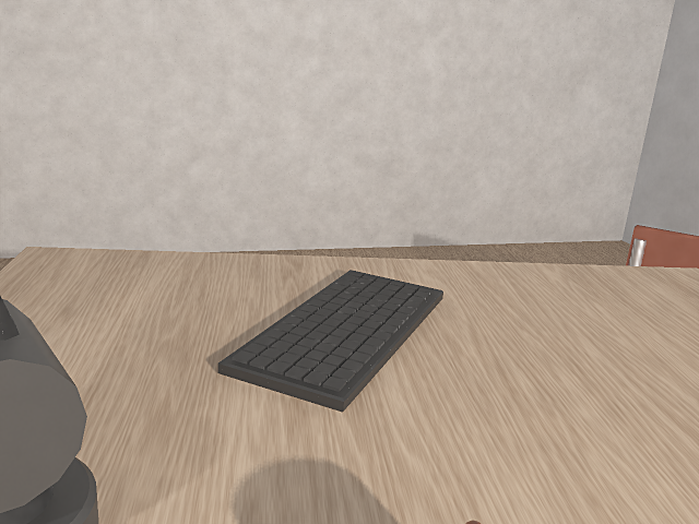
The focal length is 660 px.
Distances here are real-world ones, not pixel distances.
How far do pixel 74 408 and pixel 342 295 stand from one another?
0.451m

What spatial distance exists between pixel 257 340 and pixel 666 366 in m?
0.435

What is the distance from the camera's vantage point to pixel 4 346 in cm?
34.1

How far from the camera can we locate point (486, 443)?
0.550 metres

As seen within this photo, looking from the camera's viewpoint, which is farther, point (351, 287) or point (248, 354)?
point (351, 287)

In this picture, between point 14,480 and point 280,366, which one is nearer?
point 14,480

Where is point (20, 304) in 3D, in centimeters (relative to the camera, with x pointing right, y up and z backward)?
(-36.6, -4.7, -73.8)

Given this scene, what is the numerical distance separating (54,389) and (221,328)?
371 millimetres

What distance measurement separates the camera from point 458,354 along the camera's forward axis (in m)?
0.700

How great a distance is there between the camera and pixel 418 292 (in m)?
0.813

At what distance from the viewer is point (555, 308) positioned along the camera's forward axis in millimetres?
841

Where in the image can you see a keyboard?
(334, 340)

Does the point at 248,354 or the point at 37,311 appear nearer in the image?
the point at 248,354

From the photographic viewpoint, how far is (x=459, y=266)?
0.964 m

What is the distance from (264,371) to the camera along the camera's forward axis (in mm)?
608

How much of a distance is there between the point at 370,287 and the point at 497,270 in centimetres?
24.0

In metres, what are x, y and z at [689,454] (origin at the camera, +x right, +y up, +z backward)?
(0.285, -0.162, -0.557)

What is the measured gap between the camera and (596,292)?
35.72 inches
